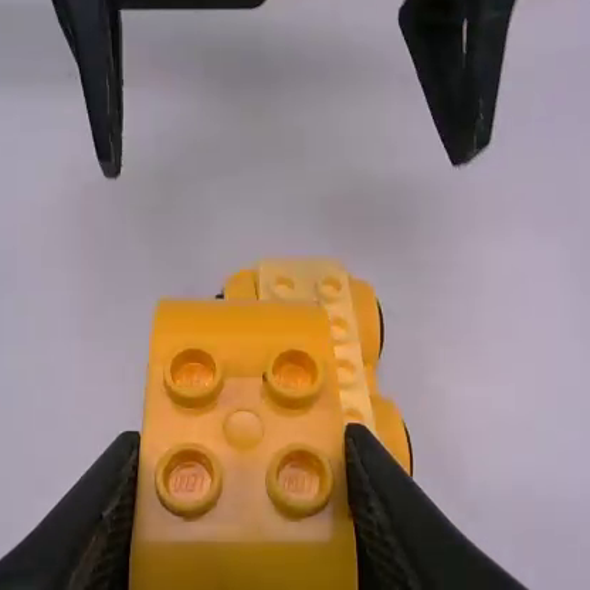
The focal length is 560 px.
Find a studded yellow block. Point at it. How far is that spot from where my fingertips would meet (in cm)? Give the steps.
Where the fingertips would meet: at (245, 460), depth ~ 9.5 cm
Studded yellow block: at (241, 494), depth ~ 8.0 cm
Ahead = object depth - fingertip depth = 8.0 - 9.5 = -1.5 cm
Right of the fingertips ~ -0.1 cm
Down from the fingertips ~ 0.0 cm
Straight-line distance = sqrt(ahead**2 + right**2 + down**2) = sqrt((-1.5)**2 + (-0.1)**2 + 0.0**2) = 1.5 cm
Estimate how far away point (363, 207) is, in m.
0.27
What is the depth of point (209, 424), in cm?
8.6
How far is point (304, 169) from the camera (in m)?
0.28
